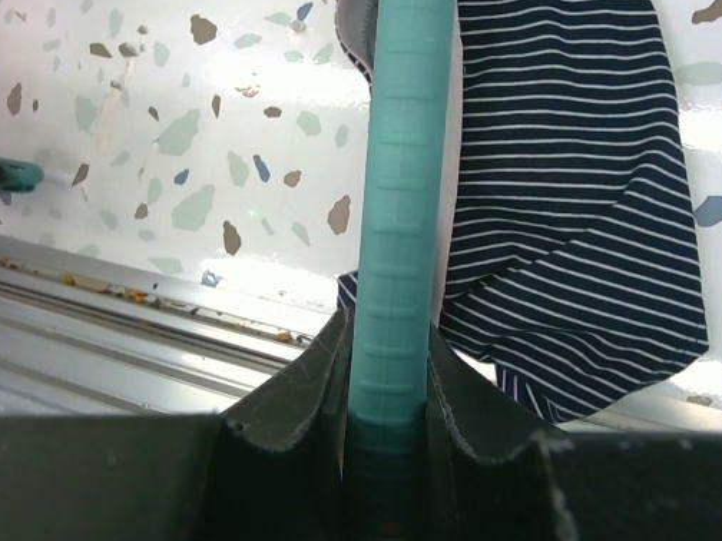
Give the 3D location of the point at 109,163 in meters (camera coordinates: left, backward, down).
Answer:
(0.153, -0.348, -0.065)

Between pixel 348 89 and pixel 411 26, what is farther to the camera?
pixel 348 89

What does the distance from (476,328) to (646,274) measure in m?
0.079

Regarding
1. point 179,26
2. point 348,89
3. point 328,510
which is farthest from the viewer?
point 179,26

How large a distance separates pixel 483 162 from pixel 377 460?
0.651 ft

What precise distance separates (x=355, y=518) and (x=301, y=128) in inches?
9.53

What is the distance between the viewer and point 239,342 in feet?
1.074

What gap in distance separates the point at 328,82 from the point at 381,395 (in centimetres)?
23.9

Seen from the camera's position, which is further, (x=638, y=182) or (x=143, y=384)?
(x=143, y=384)

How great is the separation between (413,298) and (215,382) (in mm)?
275

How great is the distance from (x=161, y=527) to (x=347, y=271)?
0.268 m

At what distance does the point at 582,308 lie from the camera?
0.248 meters

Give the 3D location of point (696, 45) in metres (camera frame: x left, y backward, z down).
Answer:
(-0.147, -0.236, -0.099)

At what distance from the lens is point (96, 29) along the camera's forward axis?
0.343 m

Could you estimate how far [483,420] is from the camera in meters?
0.077

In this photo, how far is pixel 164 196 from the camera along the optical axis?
0.336 meters

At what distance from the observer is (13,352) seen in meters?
0.383

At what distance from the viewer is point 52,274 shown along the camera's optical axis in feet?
1.219

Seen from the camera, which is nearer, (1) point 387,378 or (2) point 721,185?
(1) point 387,378

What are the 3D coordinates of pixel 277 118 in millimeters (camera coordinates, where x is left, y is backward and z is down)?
(45, -307, -83)

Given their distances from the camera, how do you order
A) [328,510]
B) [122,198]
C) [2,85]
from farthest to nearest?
[2,85], [122,198], [328,510]

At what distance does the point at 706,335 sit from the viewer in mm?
238

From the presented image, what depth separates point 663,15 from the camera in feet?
0.783
